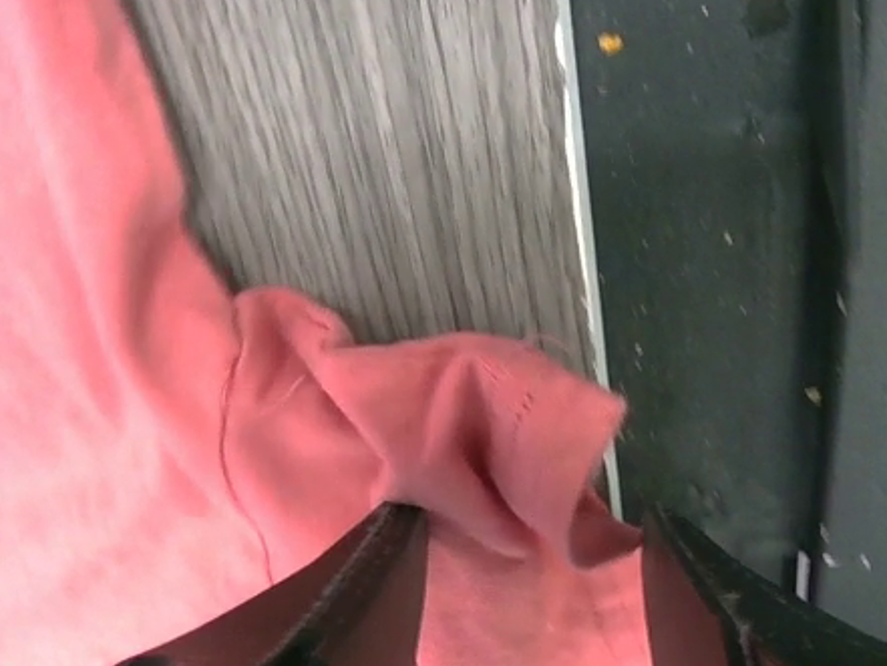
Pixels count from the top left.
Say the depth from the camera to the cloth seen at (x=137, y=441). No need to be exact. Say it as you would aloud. Sixteen centimetres
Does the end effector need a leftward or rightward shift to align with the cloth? Left
